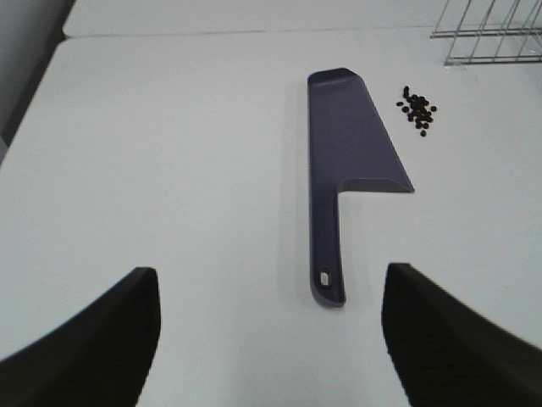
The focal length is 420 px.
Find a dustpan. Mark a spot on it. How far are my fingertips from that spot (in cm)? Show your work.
Where the fingertips would meet: at (269, 294), depth ≈ 12.1 cm
Dustpan: at (346, 153), depth ≈ 46.0 cm
Forward = object depth - fingertip depth = 46.0 - 12.1 = 33.9 cm
Right of the fingertips ≈ 8.5 cm
Down from the fingertips ≈ -6.7 cm
Total distance = √(forward² + right² + down²) = √(33.9² + 8.5² + (-6.7)²) = 35.6 cm
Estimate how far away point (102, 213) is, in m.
0.42
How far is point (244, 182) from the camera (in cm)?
44.8
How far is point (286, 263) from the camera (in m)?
0.39
